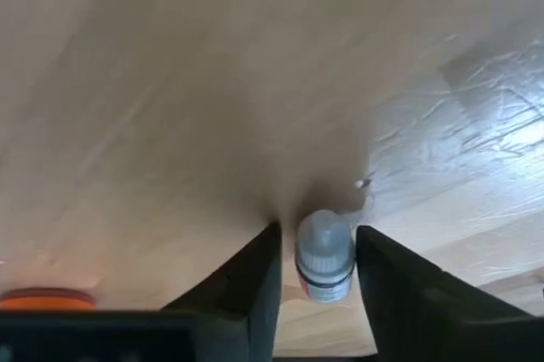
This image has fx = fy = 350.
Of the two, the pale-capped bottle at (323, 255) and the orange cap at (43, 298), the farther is the orange cap.
